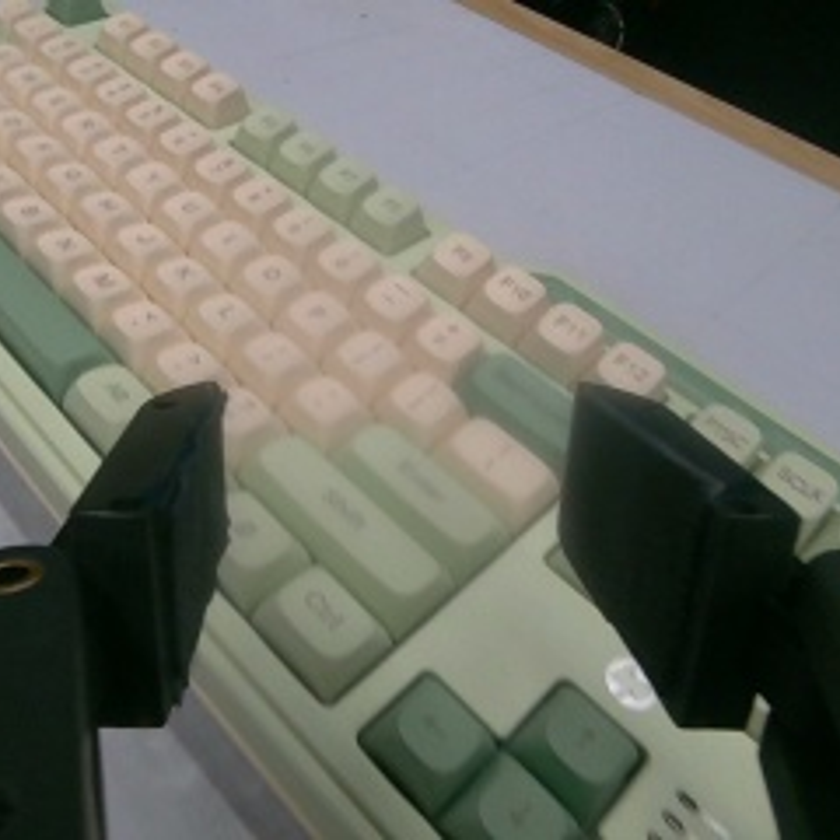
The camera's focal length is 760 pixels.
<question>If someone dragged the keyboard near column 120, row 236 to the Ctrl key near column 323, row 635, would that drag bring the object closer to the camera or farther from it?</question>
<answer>Closer</answer>
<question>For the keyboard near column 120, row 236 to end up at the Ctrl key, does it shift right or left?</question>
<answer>Right</answer>
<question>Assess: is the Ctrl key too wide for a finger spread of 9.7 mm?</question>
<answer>Yep</answer>
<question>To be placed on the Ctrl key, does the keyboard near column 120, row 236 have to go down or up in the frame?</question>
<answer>Down</answer>
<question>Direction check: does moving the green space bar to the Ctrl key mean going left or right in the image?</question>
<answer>Right</answer>
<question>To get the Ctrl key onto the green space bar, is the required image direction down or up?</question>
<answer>Up</answer>
